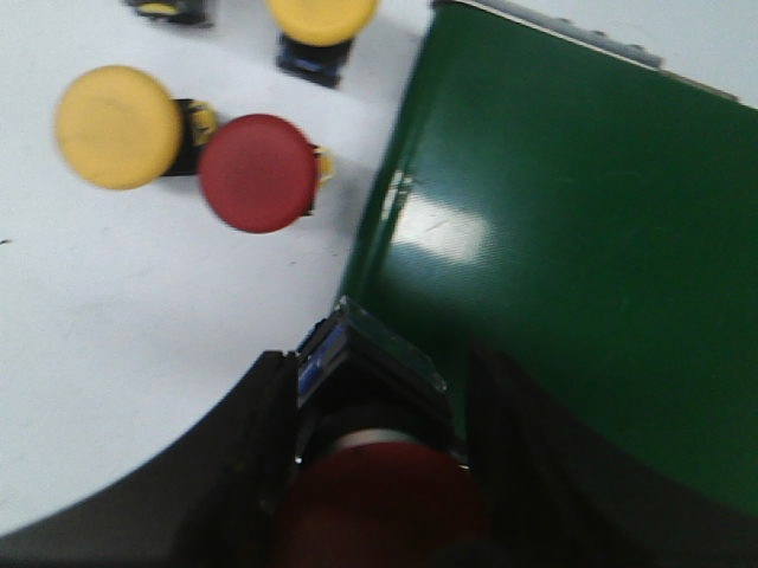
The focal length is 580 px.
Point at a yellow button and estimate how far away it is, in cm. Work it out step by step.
Location: (116, 121)
Opposite edges: (69, 162), (166, 92)
Span in pixels = sqrt((166 - 69)**2 + (162 - 92)**2) = 120 px
Actual span ~ 3.7 cm
Distance = focal length * actual span / span in pixels = 580 * 3.7 / 120 = 17.9 cm
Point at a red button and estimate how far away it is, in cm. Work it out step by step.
Location: (258, 170)
Opposite edges: (240, 117), (277, 228)
Span in pixels = sqrt((277 - 240)**2 + (228 - 117)**2) = 117 px
Actual span ~ 3.7 cm
Distance = focal length * actual span / span in pixels = 580 * 3.7 / 117 = 18.3 cm
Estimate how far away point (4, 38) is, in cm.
24.4
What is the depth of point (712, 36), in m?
0.269
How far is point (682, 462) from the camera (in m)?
0.217
